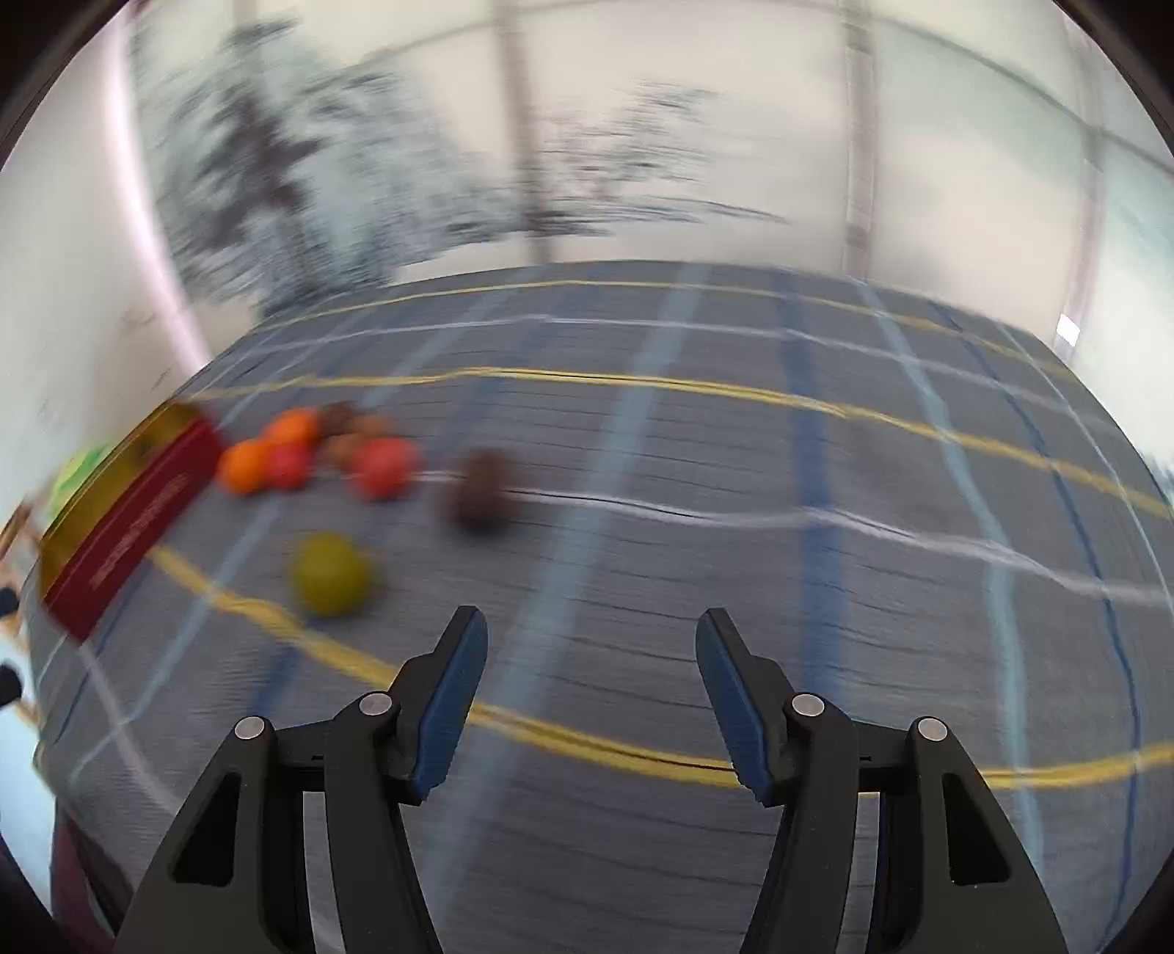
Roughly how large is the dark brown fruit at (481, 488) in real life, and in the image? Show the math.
Actual size ≈ 3.8 cm
Opposite edges: (477, 451), (486, 533)
Apparent size = √((486 - 477)² + (533 - 451)²) = 82 px
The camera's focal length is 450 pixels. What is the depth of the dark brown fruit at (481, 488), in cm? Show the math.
Depth = focal length × actual size / apparent size = 450 × 3.8 / 82 = 20.9 cm
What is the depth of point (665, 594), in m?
0.173
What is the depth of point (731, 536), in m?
0.190
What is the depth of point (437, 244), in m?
0.655
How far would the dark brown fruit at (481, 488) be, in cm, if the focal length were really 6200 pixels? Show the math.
Depth = focal length × actual size / apparent size = 6200 × 3.8 / 82 = 287.3 cm
